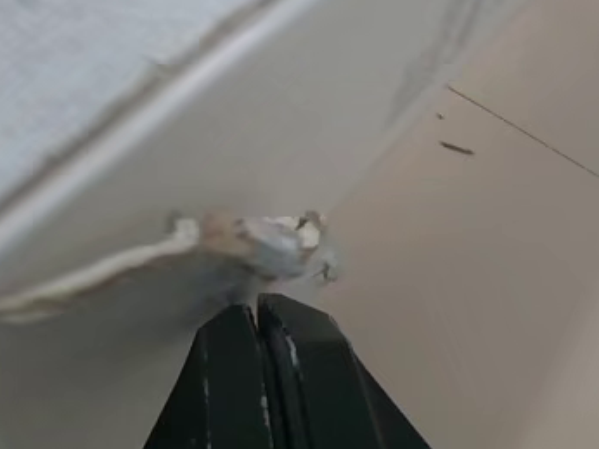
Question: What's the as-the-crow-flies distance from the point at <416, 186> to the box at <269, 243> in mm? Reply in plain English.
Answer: Going straight from the point at <416, 186> to the box at <269, 243> covers 118 mm.

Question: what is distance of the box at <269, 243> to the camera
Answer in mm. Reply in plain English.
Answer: Judging by eye, the box at <269, 243> is 88 mm from the camera.

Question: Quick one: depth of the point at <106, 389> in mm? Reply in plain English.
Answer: Measured from the camera, the point at <106, 389> is 88 mm away.

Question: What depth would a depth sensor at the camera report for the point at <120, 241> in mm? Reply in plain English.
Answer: From where the picture was taken, the point at <120, 241> is about 75 mm away.

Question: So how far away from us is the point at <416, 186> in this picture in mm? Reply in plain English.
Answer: The distance between the lens and the point at <416, 186> is 200 mm.

